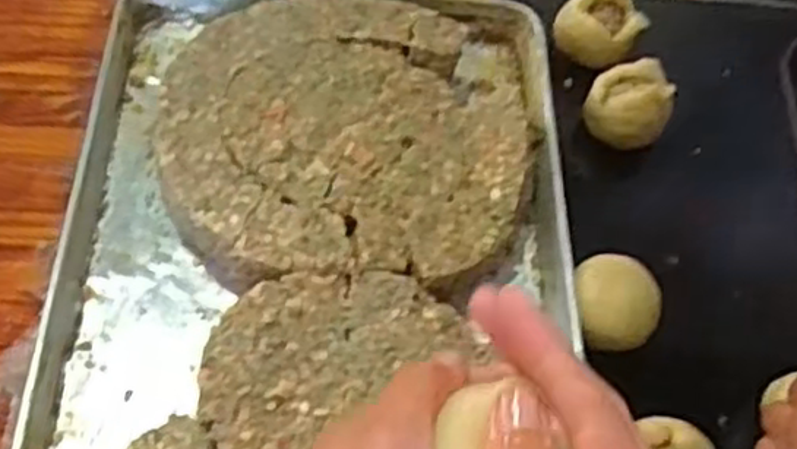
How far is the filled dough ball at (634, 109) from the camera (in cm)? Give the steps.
Edges: (582, 103), (674, 103)
True size ≈ 8.4 cm
Apparent size = 674 - 582 = 92 px
Focal length ≈ 930 px
Depth = focal length · true size / apparent size = 930 · 8.4 / 92 = 84.9 cm
